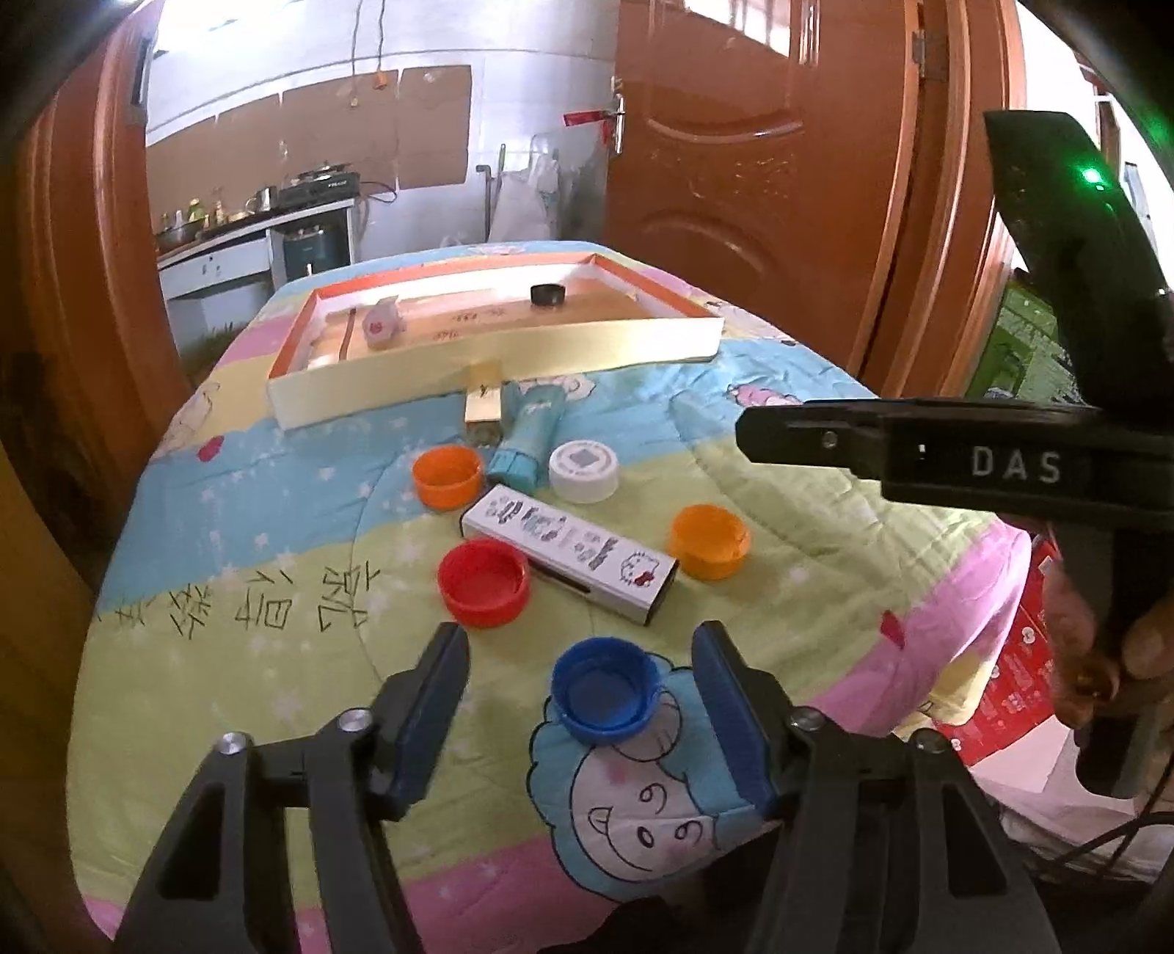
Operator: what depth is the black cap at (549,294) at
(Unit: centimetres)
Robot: Close to 34.7 cm.
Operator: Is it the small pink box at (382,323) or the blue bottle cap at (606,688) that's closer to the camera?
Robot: The blue bottle cap is closer.
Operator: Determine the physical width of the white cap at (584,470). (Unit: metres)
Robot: Something like 0.028 m.
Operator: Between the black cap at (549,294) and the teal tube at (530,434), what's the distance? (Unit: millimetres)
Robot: ~204 mm
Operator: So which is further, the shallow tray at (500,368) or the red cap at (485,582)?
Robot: The shallow tray is further.
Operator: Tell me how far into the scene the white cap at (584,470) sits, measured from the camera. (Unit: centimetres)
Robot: Roughly 18.3 cm.
